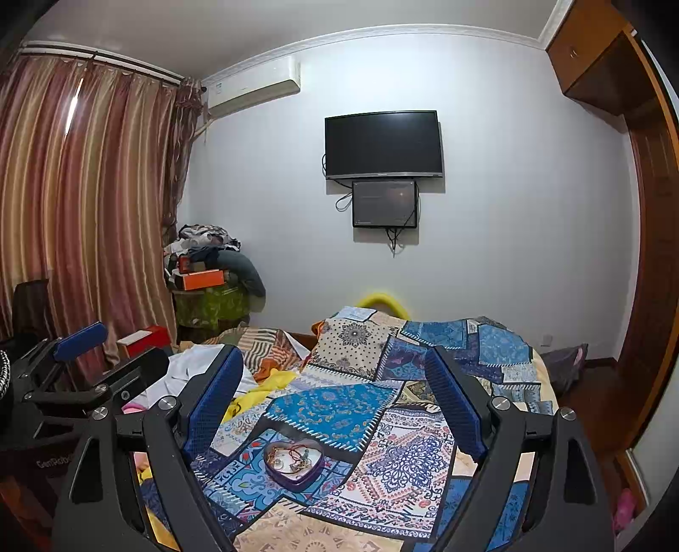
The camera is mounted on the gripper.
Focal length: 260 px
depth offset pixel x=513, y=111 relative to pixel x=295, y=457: 0.8 metres
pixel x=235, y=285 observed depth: 1.8 metres
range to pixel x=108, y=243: 1.3 metres
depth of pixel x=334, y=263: 1.8 metres
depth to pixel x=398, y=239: 1.6 metres
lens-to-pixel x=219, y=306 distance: 1.7 metres
